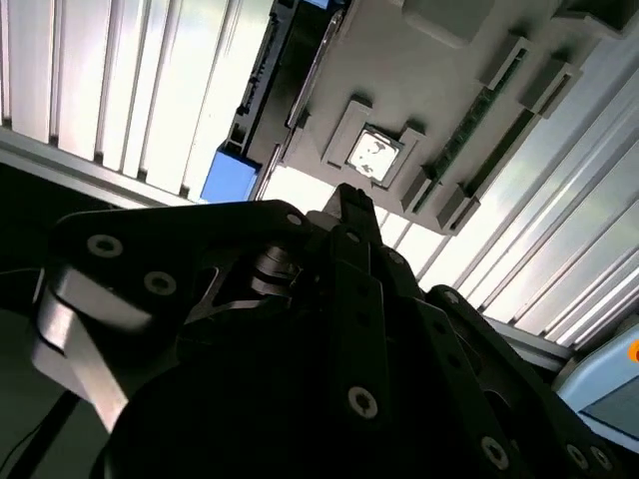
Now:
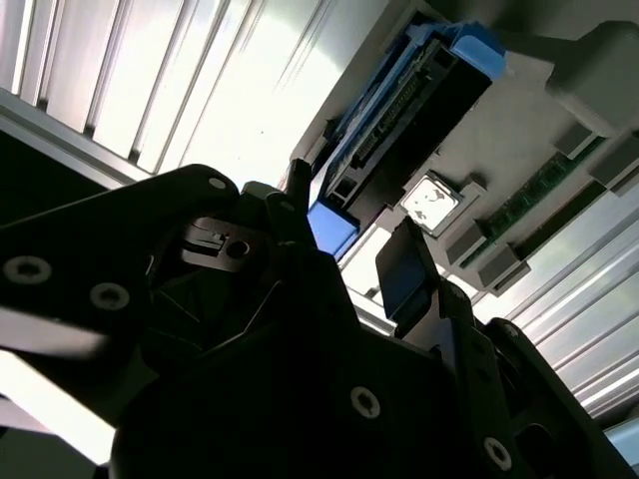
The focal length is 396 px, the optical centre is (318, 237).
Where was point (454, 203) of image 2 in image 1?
[395, 151]
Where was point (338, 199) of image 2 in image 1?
[236, 146]
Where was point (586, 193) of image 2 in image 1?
[520, 120]
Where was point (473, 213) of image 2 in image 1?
[418, 158]
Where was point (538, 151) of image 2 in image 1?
[465, 88]
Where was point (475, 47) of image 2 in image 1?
out of view
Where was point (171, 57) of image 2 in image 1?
[111, 59]
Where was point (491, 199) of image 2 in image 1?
[434, 142]
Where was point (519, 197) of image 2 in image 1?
[456, 135]
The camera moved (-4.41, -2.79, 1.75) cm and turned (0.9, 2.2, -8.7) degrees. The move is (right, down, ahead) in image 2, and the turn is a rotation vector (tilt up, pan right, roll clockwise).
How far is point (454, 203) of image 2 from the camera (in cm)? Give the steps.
In image 1: (395, 151)
Lens distortion: small
Corrected for the turn = (395, 151) rotated by (-0.9, -2.2, 8.7) degrees = (391, 169)
Shift in x = 391 − 454 = -63 px
Pixels from centre = 391 − 318 = 73 px
Depth = (focal length × move right − pixels from centre × move ahead) / shift = (396 × (-4.41) − 73 × 1.75) / (-63) = (-1746.36 − 127.75) / (-63) = -1874.11 / (-63) = 29.7 cm
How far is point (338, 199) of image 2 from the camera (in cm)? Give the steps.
In image 1: (236, 146)
Lens distortion: small
Corrected for the turn = (236, 146) rotated by (-0.9, -2.2, 8.7) degrees = (235, 139)
Shift in x = 235 − 338 = -103 px
Pixels from centre = 235 − 318 = -83 px
Depth = (focal length × move right − pixels from centre × move ahead) / shift = (396 × (-4.41) − (-83) × 1.75) / (-103) = (-1746.36 − (-145.25)) / (-103) = -1601.11 / (-103) = 15.5 cm
